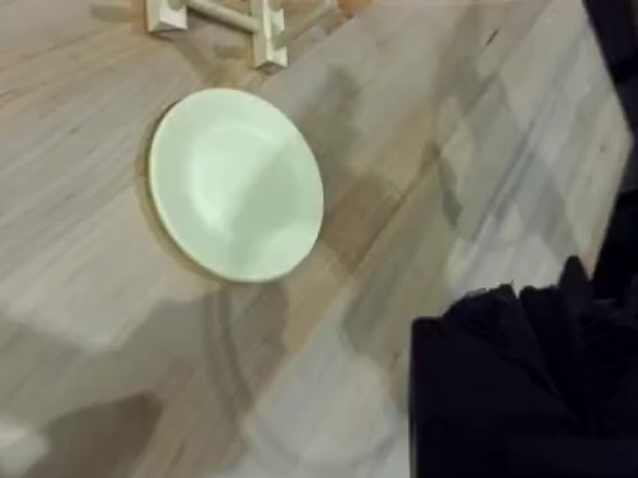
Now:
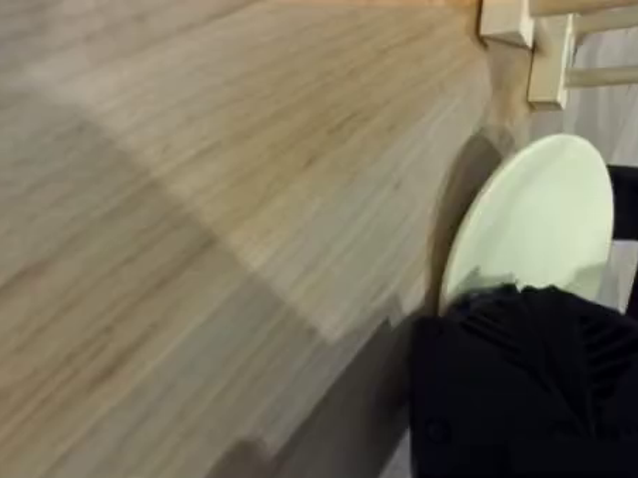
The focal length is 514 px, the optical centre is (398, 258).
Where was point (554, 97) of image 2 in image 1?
[265, 59]
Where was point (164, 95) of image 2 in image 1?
out of view
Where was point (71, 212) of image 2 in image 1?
out of view
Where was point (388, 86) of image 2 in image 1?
[42, 75]
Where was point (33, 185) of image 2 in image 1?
out of view
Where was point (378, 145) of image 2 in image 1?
[41, 109]
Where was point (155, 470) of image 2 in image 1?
out of view
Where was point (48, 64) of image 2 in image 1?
out of view
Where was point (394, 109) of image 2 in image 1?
[53, 87]
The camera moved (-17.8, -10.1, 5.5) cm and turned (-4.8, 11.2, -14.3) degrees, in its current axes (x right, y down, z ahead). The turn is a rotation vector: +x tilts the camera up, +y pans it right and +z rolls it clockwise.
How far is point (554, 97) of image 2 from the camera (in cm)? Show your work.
Same point in image 1: (265, 59)
Lens distortion: small
Without the rotation = (265, 59) rotated by (4.8, -11.2, 14.3) degrees = (210, -50)
Parallax in x = 210 - 554 = -344 px
Pixels from centre = 210 - 398 = -188 px
Depth = (focal length * move right - pixels from centre * move ahead) / parallax = (514 * (-17.8) - (-188) * 5.5) / (-344) = (-9149.2 - (-1034)) / (-344) = -8115.2 / (-344) = 23.6 cm
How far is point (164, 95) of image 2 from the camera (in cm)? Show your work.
Same point in image 1: out of view, so can't triangulate
Estimated depth ~ 8.5 cm
